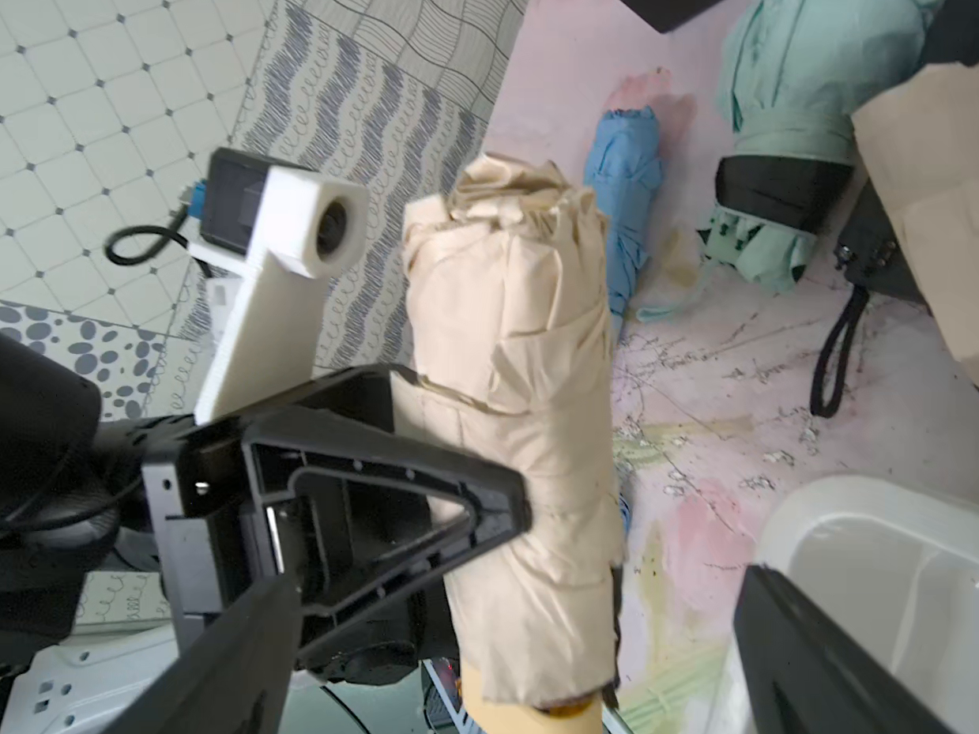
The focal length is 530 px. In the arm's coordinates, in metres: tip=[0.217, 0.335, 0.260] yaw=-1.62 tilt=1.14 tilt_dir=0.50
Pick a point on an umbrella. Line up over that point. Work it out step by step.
Umbrella: pixel (516, 370)
Spot straight below the gripper: (843, 585)
Gap right in the image ≈ -0.023 m
Gap up in the image ≈ 0.050 m
Image right, in the arm's axes = (cos(yaw), sin(yaw)) = (cos(-1.62), sin(-1.62)) = (-0.049, -0.999)
Image up, in the arm's axes = (-sin(yaw), cos(yaw)) = (0.999, -0.049)
Move = gap right × image right + gap up × image up = -0.023 × (-0.049, -0.999) + 0.050 × (0.999, -0.049) = (0.051, 0.021) m
New position = tip + move = (0.217, 0.335) + (0.051, 0.021) = (0.268, 0.356) m
Length of the move = √(0.051² + 0.021²) = 0.055 m
Already lined up (within 0.02 m)? 0.055 ≥ 0.02, so no
